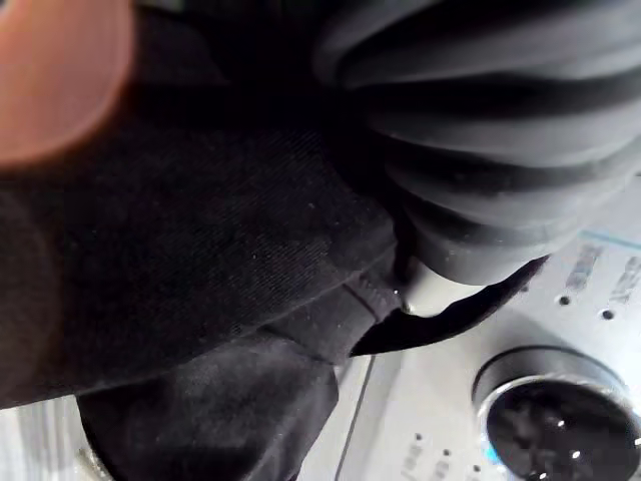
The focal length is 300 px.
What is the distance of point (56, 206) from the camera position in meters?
0.068

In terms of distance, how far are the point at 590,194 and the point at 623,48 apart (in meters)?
0.020

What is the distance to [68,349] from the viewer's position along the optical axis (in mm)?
67

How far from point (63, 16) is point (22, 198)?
0.047 m

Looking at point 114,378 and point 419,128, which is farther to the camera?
point 114,378

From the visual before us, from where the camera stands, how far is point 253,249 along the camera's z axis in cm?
6.9

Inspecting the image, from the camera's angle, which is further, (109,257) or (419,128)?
(109,257)

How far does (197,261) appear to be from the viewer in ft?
0.228

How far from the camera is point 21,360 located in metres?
0.066

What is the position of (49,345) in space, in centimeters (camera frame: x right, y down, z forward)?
(-6.1, 2.1, 6.7)

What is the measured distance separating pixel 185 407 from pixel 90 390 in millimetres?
23

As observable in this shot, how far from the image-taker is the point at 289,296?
70 mm

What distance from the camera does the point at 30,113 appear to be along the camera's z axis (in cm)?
7.3

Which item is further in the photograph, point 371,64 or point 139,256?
point 139,256

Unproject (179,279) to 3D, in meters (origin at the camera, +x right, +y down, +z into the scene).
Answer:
(-0.034, 0.007, 0.070)

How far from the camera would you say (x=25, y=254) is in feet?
0.213

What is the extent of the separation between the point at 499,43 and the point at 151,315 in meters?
0.078

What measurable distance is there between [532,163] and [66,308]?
0.092 meters

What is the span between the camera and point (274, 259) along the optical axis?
69 millimetres

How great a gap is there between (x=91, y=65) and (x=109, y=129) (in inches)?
0.86

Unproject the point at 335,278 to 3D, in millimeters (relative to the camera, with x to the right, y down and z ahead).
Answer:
(2, 7, 73)
